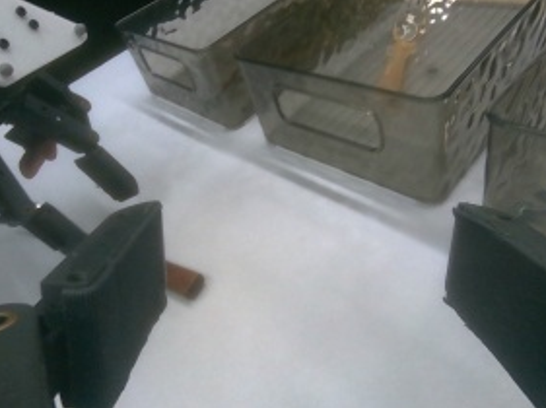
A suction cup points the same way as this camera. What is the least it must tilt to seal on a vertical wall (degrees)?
44
